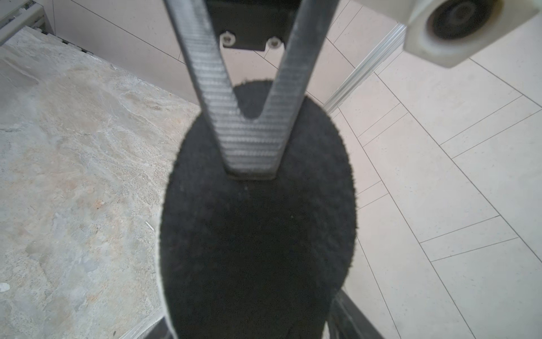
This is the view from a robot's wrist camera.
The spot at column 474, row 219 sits 36.2 cm from the camera.
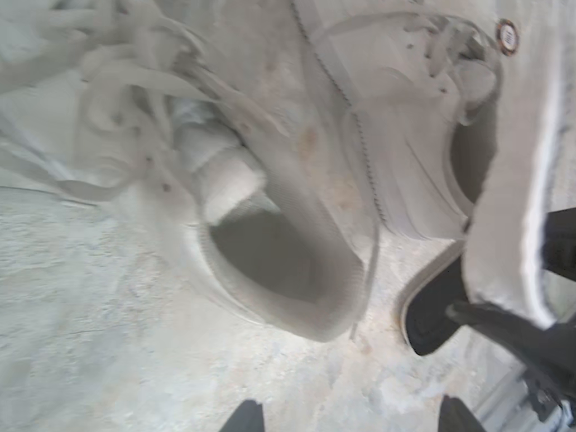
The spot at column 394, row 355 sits 34.3 cm from the camera.
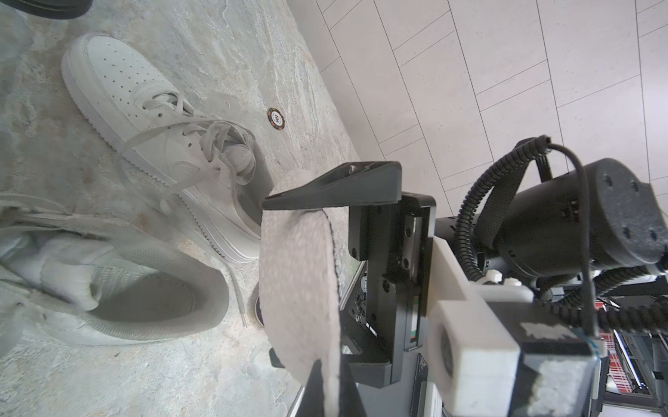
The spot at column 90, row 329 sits 15.3 cm from the camera.
